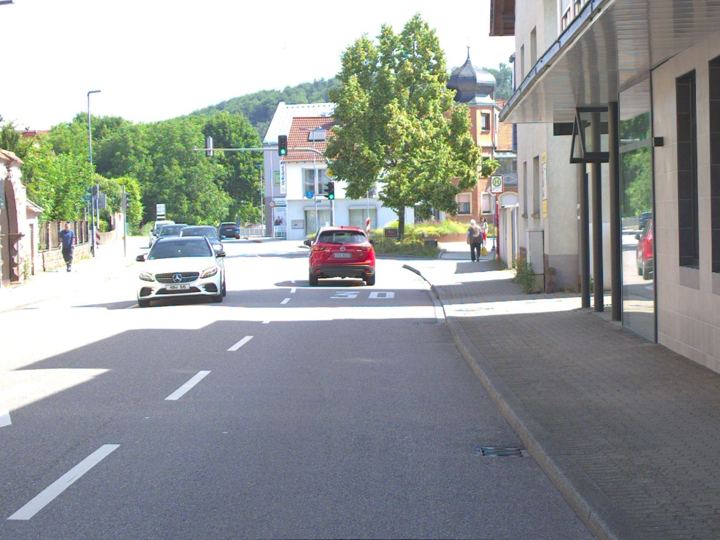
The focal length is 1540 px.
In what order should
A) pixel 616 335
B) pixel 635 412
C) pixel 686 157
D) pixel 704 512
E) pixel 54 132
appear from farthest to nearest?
pixel 54 132 > pixel 616 335 > pixel 686 157 > pixel 635 412 > pixel 704 512

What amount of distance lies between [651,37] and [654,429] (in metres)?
4.43

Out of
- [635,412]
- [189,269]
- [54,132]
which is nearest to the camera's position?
[635,412]

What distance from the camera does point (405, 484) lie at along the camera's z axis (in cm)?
944

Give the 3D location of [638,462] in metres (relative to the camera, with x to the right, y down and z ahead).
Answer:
(1.74, 1.19, 9.60)

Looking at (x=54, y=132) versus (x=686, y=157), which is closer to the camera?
(x=686, y=157)

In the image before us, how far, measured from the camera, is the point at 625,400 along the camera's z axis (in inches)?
507

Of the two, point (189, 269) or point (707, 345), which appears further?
point (189, 269)

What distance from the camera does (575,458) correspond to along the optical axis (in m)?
9.83

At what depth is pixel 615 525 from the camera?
771 centimetres

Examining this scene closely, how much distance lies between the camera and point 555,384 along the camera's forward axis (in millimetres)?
14607

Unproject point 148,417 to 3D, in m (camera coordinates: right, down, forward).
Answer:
(-1.75, 1.22, 12.78)

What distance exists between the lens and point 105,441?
11.4 meters

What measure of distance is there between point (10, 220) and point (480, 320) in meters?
24.9

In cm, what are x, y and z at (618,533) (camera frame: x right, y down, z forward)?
(126, 128, 751)

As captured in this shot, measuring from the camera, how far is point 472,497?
8997 millimetres

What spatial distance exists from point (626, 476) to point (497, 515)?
3.39ft

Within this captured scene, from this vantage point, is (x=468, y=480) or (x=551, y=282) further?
(x=551, y=282)

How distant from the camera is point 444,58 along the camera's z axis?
240ft

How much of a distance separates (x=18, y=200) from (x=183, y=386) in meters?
30.2

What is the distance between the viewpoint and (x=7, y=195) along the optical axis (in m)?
44.4

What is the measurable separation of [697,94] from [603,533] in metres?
9.75

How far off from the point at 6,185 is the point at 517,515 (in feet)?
124
